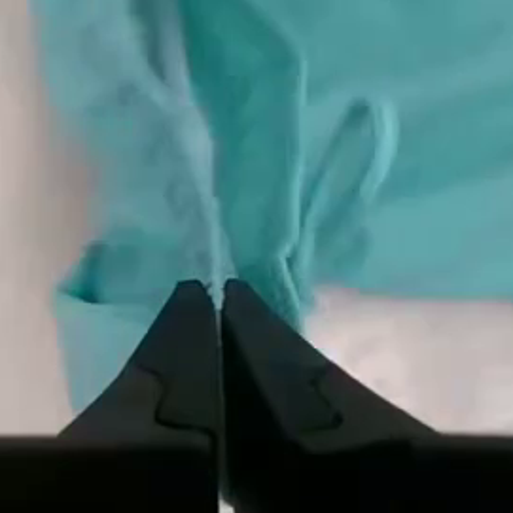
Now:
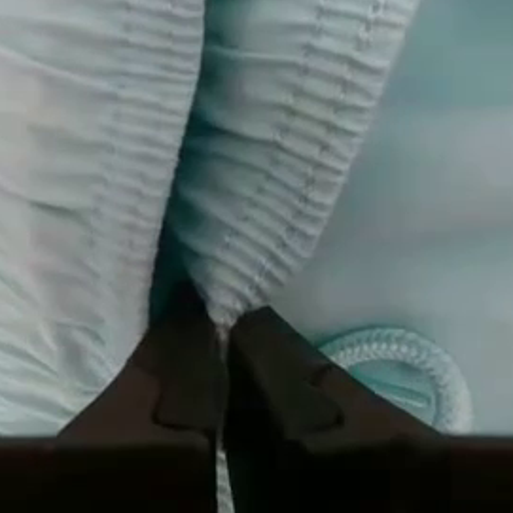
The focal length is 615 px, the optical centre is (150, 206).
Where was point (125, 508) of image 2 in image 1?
on the gripper
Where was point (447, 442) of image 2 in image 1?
on the gripper
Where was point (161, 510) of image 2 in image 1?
on the gripper
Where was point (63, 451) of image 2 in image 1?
on the gripper
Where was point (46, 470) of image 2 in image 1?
on the gripper
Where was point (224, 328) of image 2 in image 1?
on the gripper
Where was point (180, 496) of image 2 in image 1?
on the gripper
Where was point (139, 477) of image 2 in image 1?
on the gripper
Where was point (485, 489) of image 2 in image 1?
on the gripper
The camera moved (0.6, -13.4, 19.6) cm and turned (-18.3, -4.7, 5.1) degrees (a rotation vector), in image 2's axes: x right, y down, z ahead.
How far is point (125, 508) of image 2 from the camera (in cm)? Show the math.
Same point in image 1: it moves with the camera, so can't triangulate
Depth by eye ≈ 3.5 cm
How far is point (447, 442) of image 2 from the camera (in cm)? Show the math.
Same point in image 1: it moves with the camera, so can't triangulate
Depth by eye ≈ 3.7 cm
